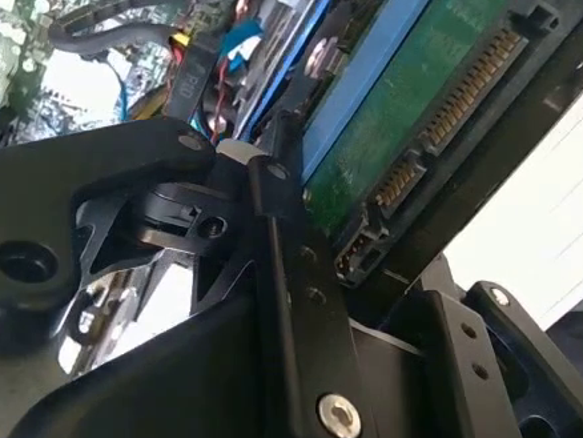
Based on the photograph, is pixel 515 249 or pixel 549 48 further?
pixel 515 249

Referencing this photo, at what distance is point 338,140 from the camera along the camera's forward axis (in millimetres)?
131

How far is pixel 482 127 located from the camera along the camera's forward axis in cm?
9.3

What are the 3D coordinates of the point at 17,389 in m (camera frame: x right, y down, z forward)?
(-0.033, 0.021, 0.066)

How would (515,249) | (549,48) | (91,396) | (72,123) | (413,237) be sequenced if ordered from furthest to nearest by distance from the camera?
1. (515,249)
2. (72,123)
3. (413,237)
4. (549,48)
5. (91,396)

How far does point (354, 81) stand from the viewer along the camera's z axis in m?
0.130

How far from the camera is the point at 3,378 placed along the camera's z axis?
66 mm

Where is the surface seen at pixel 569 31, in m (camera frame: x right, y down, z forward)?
(0.046, -0.031, 0.084)

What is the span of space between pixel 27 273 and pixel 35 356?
0.42 inches

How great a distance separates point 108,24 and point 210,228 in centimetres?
11.1

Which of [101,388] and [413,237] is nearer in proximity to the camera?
[101,388]

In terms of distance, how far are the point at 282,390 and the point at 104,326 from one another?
1.128 ft

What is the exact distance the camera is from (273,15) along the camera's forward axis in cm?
24.1

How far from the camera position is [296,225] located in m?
0.100

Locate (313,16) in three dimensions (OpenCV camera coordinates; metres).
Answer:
(0.008, -0.073, 0.185)

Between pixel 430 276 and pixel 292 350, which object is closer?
pixel 292 350

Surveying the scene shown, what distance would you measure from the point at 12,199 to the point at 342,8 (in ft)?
0.412

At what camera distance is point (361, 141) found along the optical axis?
0.121 meters

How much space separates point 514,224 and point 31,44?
14.45 inches

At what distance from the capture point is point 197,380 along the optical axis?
71 millimetres

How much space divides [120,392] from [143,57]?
297mm

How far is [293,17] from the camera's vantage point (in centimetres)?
21.2

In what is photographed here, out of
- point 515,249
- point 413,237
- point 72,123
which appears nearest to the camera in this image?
point 413,237
